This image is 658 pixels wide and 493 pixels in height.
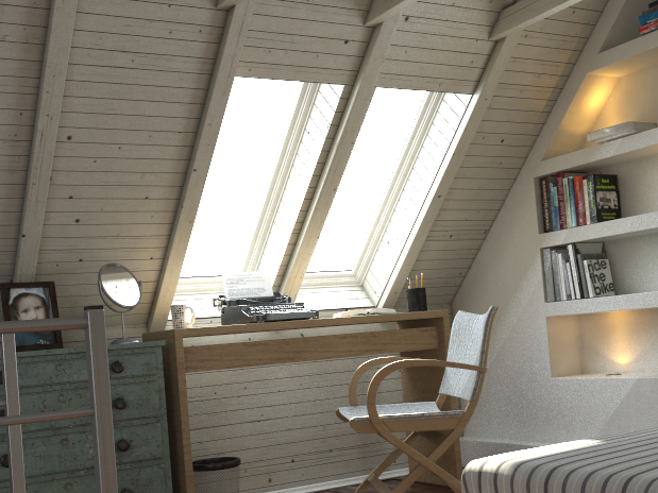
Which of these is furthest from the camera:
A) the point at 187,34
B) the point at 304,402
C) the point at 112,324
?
the point at 304,402

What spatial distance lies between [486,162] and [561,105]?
411 millimetres

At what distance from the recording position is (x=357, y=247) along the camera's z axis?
4728mm

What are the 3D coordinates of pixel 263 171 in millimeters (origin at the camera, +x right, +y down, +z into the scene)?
(-290, -328, 4145)

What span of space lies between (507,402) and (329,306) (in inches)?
39.4

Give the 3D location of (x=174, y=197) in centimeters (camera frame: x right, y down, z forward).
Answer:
(-61, -19, 369)

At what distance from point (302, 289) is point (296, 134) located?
930mm

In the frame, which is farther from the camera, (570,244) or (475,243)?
(475,243)

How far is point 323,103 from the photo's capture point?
12.6 ft

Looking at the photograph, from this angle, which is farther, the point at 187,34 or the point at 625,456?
the point at 187,34

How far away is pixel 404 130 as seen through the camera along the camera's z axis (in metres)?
4.34

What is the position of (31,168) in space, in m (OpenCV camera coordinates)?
(-1.04, -0.27, 3.29)

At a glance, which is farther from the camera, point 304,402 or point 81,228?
point 304,402

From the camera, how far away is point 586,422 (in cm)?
413

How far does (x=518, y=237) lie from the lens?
4499mm

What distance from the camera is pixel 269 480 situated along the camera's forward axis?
4.28 meters

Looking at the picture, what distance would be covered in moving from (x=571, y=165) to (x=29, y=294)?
237 cm

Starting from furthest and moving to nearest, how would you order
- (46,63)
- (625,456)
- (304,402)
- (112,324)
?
1. (304,402)
2. (112,324)
3. (46,63)
4. (625,456)

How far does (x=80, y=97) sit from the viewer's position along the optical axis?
10.6ft

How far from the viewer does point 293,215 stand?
4.07m

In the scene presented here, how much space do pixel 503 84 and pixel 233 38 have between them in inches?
51.9

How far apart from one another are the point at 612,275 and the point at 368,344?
1174mm

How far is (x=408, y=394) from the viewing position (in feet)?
14.7
